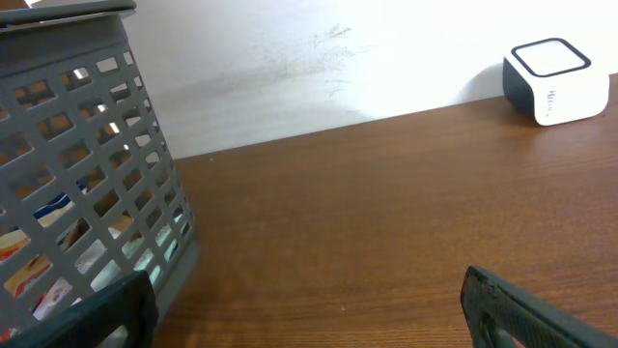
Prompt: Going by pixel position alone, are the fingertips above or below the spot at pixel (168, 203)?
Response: Below.

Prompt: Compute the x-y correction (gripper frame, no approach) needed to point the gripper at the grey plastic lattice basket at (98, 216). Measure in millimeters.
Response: Left: 170 millimeters and down: 67 millimeters.

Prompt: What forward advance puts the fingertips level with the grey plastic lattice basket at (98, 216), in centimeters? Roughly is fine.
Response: 14 centimeters.

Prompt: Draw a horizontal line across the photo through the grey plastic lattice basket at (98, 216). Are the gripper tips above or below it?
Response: Below.

